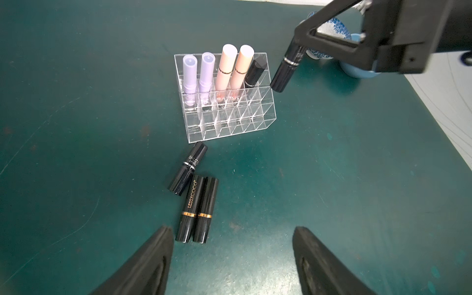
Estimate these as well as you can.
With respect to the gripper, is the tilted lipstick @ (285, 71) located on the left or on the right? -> Right
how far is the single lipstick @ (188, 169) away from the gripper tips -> About 15.2cm
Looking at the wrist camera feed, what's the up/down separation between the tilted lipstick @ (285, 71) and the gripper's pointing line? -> 7.1cm up
